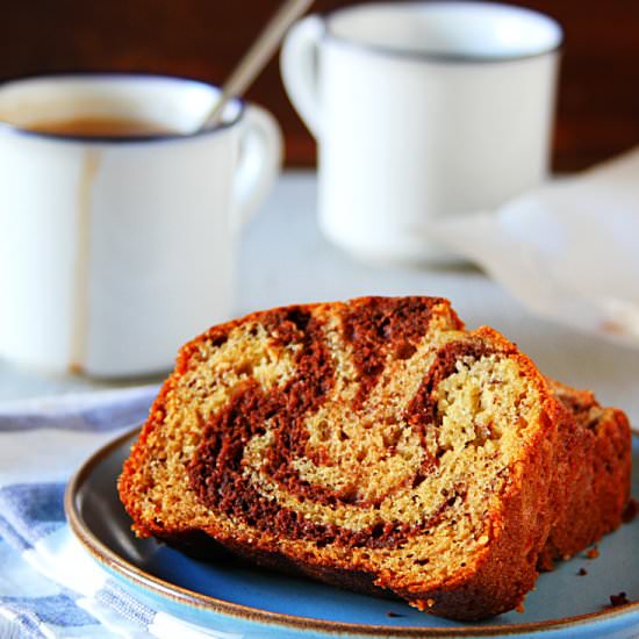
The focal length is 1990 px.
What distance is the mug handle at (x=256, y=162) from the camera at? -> 0.649 m
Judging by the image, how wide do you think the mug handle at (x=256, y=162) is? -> 0.014 m
